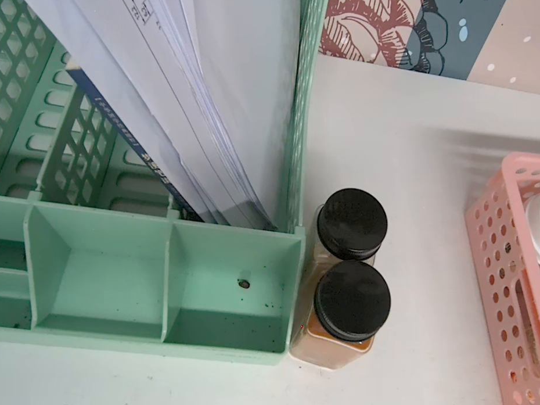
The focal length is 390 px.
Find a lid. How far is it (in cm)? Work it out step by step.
Location: (352, 292)
Endpoints: (323, 275), (381, 326)
Apparent size = sqrt((381 - 323)**2 + (326 - 275)**2) = 77 px
Physical size ~ 4.2 cm
Depth = focal length * physical size / apparent size = 390 * 4.2 / 77 = 21.3 cm
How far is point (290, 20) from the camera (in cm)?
34.0
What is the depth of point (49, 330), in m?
0.249
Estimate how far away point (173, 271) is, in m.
0.258
